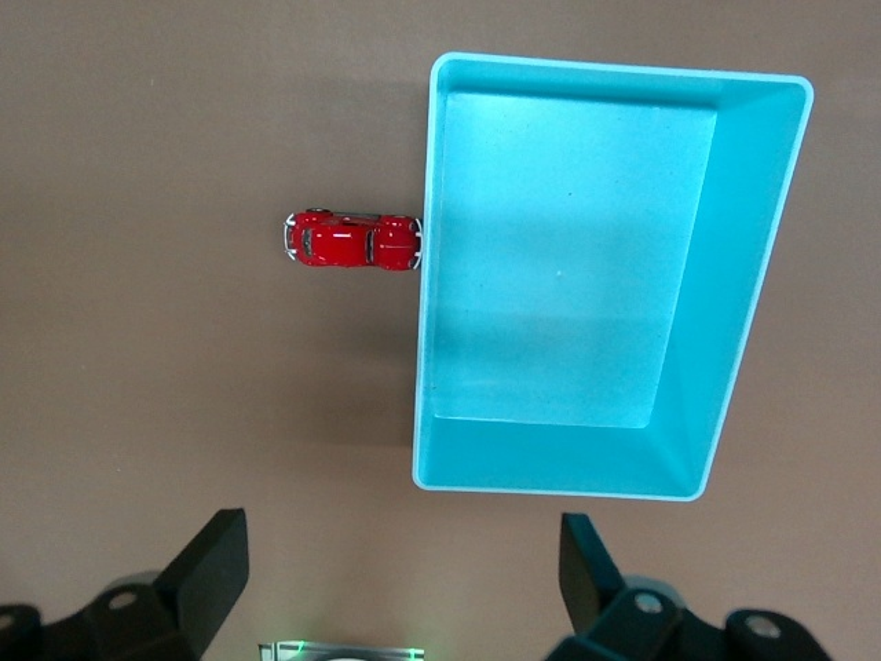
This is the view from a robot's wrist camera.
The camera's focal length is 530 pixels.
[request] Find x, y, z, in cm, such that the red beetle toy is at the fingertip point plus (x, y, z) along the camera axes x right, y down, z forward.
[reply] (-6.3, -13.3, 26.5)
